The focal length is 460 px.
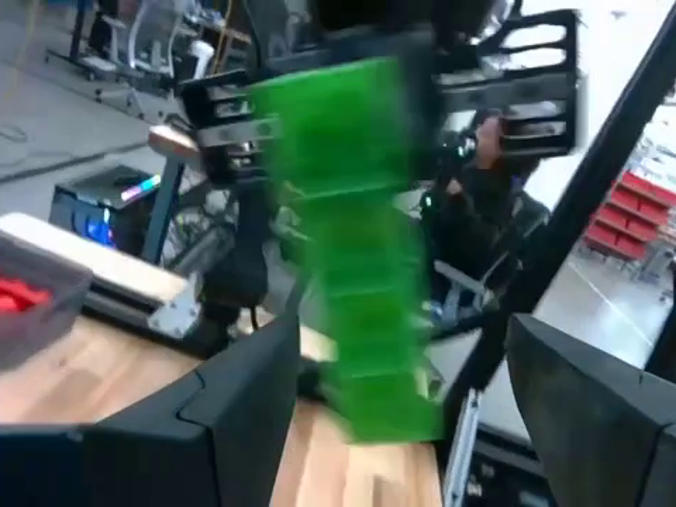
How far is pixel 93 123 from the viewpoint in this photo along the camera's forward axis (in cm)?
400.9

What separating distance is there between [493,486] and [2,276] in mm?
723

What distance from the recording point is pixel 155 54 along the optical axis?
4726 mm

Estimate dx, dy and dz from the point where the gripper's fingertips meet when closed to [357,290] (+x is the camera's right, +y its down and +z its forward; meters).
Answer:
(-0.011, -0.009, 0.027)

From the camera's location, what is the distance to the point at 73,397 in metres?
0.517

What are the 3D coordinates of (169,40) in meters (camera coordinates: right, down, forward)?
(-1.708, -2.176, 4.759)

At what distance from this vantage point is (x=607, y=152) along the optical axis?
0.497 meters

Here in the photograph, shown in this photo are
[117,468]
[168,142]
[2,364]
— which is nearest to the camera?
[117,468]

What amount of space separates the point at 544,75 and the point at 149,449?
20.1 centimetres

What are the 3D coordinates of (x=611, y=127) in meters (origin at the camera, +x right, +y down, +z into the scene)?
(0.308, -0.142, 0.492)

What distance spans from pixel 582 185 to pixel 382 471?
429mm

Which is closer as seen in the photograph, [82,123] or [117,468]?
[117,468]

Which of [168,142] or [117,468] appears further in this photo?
[168,142]

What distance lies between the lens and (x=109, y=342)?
0.611m

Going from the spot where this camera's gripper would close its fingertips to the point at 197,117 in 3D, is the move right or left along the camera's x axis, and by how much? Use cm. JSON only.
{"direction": "left", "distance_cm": 8.5}

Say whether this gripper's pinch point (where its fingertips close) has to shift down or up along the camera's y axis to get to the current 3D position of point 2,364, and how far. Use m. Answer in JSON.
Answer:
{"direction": "down", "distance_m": 0.100}

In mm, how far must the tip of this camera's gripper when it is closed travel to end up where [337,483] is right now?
499

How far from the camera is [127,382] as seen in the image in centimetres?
56.3

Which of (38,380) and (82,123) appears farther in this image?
(82,123)

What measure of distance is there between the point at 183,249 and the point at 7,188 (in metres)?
1.259

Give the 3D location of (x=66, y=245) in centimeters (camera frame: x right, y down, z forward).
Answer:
(-43.8, -1.2, 76.4)

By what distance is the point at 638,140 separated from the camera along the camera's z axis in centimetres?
48.7

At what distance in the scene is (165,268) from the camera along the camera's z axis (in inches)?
75.05

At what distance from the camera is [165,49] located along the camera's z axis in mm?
4778

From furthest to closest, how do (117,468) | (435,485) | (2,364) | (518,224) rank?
(518,224), (435,485), (2,364), (117,468)

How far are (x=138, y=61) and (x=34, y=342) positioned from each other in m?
4.850

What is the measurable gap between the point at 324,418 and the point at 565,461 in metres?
0.584
